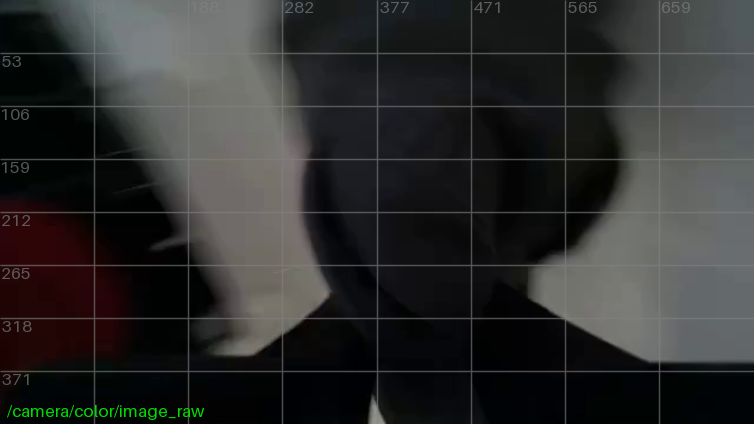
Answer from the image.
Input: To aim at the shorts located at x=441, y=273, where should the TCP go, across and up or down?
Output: 1 millimetre to the right, 21 millimetres up
